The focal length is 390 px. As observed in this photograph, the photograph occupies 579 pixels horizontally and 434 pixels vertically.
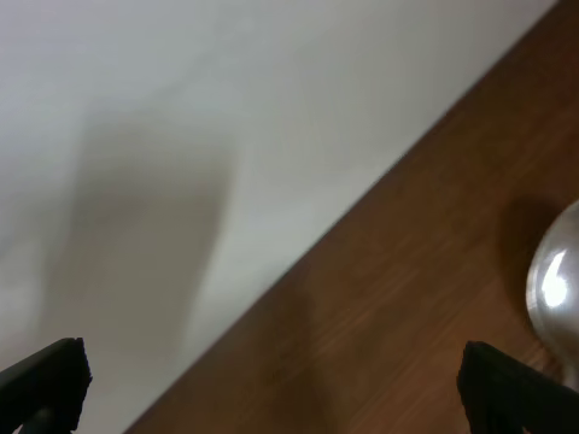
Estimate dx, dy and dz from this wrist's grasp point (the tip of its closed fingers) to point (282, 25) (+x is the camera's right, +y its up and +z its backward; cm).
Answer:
(0.3, 10.2, -4.3)

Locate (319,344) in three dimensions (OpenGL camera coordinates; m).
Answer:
(0.015, -0.064, -0.198)

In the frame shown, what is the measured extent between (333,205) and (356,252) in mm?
28

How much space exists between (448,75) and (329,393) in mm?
170

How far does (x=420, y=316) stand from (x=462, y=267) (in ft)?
0.10

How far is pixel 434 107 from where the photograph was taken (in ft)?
0.70

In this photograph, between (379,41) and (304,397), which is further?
(304,397)

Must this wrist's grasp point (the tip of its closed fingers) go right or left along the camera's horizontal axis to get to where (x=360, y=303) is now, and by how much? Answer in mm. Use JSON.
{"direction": "right", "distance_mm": 40}

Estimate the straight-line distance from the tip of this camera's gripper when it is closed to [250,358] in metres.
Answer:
0.12

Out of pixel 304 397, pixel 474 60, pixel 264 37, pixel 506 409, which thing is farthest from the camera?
pixel 474 60

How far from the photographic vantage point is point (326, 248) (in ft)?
0.71

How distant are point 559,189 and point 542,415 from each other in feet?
0.49

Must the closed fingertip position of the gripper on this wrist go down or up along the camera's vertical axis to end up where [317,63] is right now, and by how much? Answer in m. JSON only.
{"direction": "up", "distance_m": 0.095}

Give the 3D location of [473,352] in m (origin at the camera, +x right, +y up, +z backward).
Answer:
(0.042, -0.031, -0.091)

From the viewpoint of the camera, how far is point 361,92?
6.94 inches

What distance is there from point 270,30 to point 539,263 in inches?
5.79

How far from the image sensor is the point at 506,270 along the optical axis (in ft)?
0.59

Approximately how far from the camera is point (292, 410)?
0.19 meters

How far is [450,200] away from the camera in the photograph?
0.20 m

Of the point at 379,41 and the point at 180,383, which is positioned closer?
the point at 379,41

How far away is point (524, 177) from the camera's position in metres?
0.19

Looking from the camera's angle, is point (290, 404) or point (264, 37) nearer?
point (264, 37)

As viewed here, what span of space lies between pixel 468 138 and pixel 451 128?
0.036 feet

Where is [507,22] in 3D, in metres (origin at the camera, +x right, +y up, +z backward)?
(0.114, 0.102, -0.209)

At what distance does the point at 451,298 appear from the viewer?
18.4cm

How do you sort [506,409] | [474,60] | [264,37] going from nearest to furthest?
[506,409] < [264,37] < [474,60]

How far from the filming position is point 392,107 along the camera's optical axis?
0.638ft
